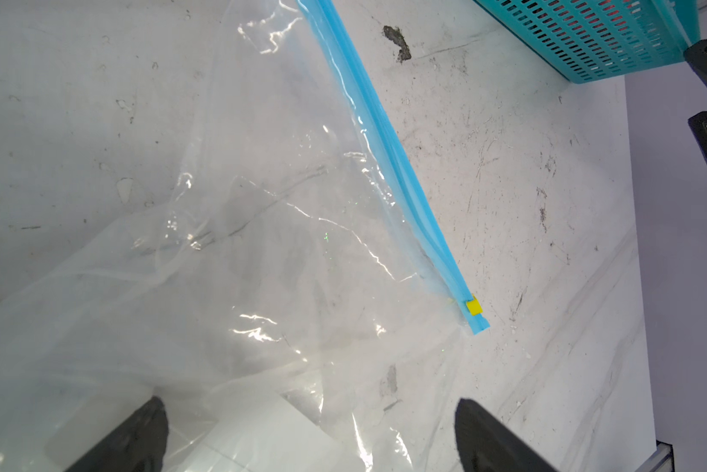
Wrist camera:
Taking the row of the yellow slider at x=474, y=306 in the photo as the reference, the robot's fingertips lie below it.
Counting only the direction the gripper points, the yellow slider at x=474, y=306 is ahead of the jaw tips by 14.2 cm.
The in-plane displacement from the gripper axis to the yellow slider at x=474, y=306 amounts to 14.1 cm to the right and 6.4 cm down.
